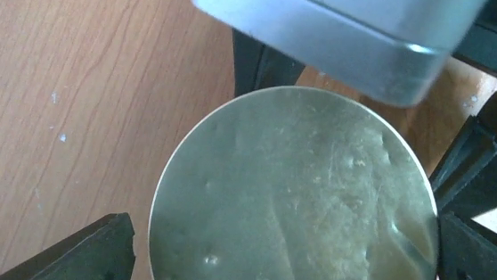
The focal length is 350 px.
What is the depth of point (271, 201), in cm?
10.0
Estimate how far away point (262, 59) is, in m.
0.123
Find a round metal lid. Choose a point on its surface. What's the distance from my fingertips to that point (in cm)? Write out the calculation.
Where the fingertips would meet: pixel (284, 236), depth: about 9.5 cm
Round metal lid: pixel (294, 213), depth: about 9.8 cm
Ahead = object depth - fingertip depth = 9.8 - 9.5 = 0.3 cm
Right of the fingertips: about 0.3 cm
Down from the fingertips: about -0.5 cm
Distance = sqrt(ahead^2 + right^2 + down^2) = sqrt(0.3^2 + 0.3^2 + (-0.5)^2) = 0.7 cm
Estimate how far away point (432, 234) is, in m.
0.093
